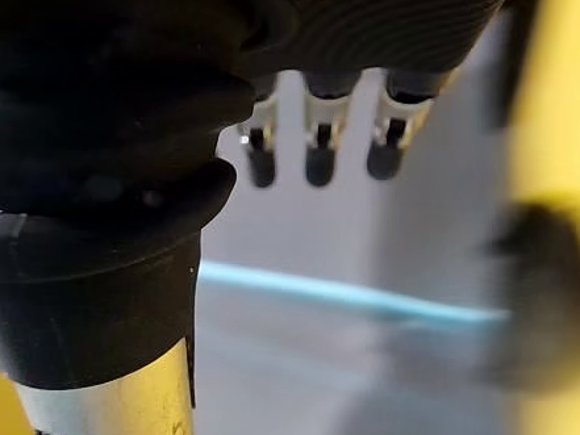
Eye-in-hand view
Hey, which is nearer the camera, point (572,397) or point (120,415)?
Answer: Point (120,415)
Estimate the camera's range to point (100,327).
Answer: Around 7.5 cm
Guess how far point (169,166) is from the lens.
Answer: Around 6.5 cm
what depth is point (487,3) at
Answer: Around 8.3 cm
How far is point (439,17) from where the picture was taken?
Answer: Around 8.3 cm
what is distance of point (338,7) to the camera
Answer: Around 7.7 cm
